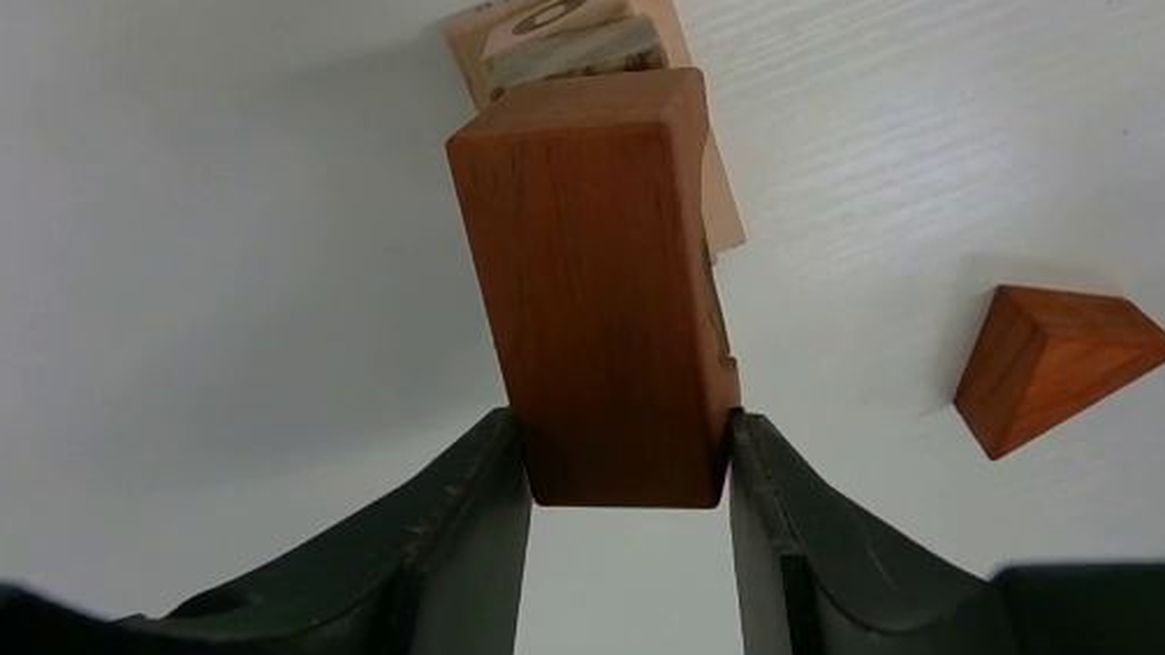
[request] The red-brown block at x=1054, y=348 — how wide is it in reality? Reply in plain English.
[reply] The physical width of the red-brown block at x=1054, y=348 comes out to 3.6 cm.
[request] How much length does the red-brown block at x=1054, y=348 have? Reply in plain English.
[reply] The span of the red-brown block at x=1054, y=348 along its longest direction is 5.5 cm.
